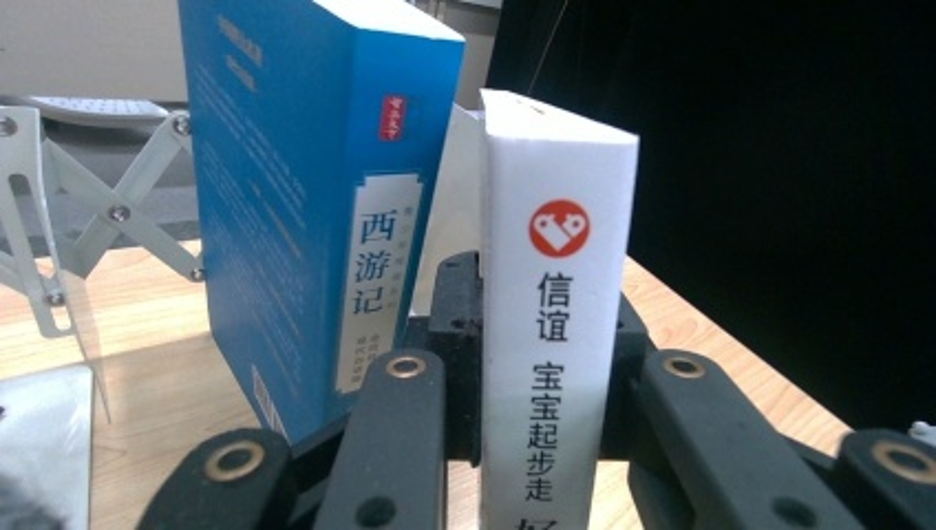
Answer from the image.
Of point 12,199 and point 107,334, point 107,334 is lower.
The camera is 260 mm above the table.
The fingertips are 193 mm off the table.
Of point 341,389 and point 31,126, point 31,126 is higher.
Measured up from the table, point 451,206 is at 108 mm.
